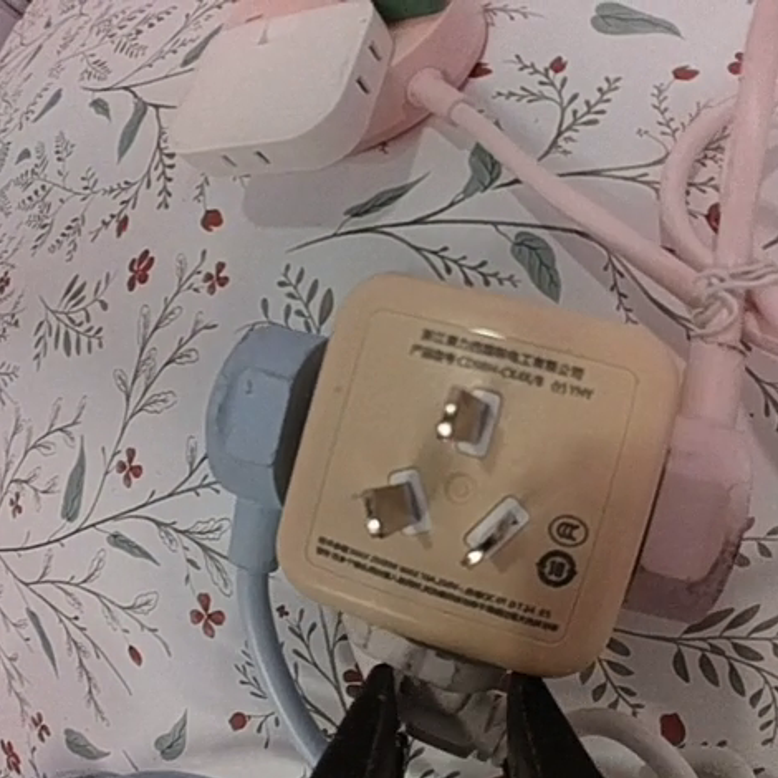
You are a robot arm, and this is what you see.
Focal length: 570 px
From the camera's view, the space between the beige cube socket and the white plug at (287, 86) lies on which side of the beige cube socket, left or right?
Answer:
left
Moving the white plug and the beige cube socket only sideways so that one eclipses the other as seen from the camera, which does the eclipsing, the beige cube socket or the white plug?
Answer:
the beige cube socket
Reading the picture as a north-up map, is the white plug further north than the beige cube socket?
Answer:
yes
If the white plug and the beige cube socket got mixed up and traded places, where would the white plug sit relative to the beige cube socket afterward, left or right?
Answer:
right
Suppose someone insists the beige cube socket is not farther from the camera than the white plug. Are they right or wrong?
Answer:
right
